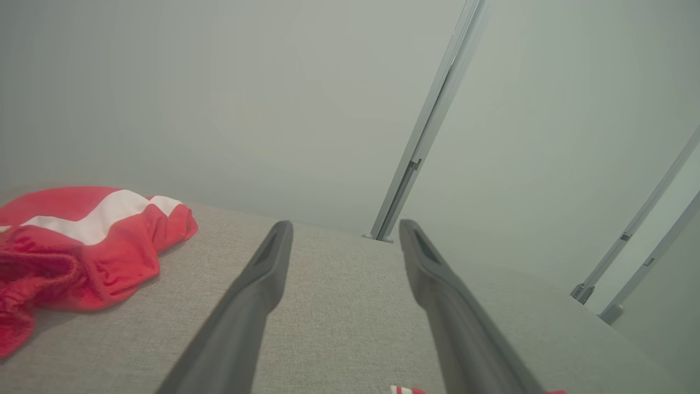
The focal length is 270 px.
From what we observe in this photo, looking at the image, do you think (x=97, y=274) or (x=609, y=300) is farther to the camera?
(x=609, y=300)

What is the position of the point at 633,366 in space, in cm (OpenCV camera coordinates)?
(46.5, 25.8, 40.8)

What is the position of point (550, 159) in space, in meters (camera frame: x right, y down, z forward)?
(0.623, -0.156, 0.815)

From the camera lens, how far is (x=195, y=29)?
1.718 ft

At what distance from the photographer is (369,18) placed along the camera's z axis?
578 millimetres

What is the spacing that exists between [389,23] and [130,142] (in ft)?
2.085

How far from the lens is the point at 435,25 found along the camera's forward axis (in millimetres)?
611

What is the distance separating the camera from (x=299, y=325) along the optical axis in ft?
0.838

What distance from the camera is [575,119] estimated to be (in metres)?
0.771

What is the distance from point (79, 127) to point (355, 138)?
0.611 metres

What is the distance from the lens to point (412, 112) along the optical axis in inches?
26.98

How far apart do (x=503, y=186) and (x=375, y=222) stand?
16.43 inches

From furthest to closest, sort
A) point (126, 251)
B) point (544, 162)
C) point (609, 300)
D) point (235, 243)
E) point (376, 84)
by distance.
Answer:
point (609, 300)
point (544, 162)
point (376, 84)
point (235, 243)
point (126, 251)

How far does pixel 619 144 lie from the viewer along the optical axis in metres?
0.829

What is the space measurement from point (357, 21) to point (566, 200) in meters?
0.869

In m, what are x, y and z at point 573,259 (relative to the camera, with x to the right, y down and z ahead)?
(0.866, 0.191, 1.010)

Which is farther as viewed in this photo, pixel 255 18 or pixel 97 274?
pixel 255 18

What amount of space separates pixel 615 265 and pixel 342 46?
1.278m

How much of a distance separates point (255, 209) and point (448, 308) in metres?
0.693

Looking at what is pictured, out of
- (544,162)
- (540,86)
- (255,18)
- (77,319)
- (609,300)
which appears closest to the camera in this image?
(77,319)

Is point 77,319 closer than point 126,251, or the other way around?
point 77,319

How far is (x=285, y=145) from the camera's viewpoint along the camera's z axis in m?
0.655

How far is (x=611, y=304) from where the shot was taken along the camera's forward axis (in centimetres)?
97.0
